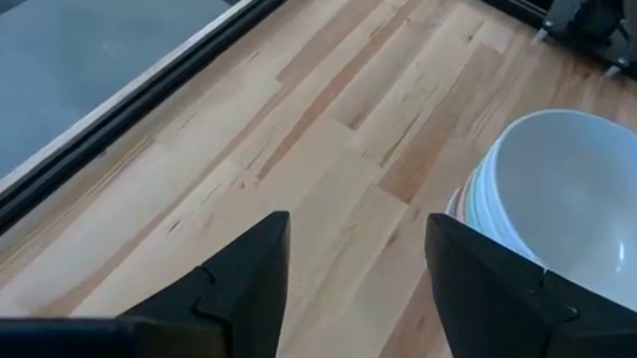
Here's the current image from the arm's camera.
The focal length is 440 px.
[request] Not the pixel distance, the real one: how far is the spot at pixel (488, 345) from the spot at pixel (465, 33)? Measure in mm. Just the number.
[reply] 606
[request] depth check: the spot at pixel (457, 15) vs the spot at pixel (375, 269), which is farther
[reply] spot at pixel (457, 15)
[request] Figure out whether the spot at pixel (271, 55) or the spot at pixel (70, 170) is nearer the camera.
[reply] spot at pixel (70, 170)
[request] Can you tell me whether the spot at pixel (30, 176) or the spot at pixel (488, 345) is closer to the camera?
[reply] spot at pixel (488, 345)
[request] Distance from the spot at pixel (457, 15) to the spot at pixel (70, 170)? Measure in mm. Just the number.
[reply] 534
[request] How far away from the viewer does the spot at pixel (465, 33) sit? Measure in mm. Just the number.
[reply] 608
